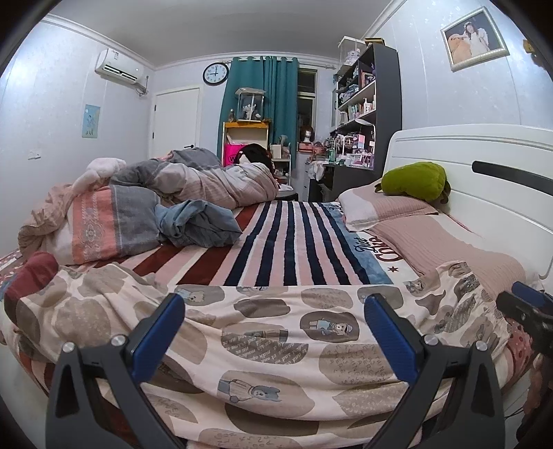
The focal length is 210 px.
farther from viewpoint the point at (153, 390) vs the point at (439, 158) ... The point at (439, 158).
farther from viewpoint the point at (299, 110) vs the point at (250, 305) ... The point at (299, 110).
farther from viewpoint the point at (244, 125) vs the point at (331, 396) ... The point at (244, 125).
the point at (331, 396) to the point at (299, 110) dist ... 3352 mm.
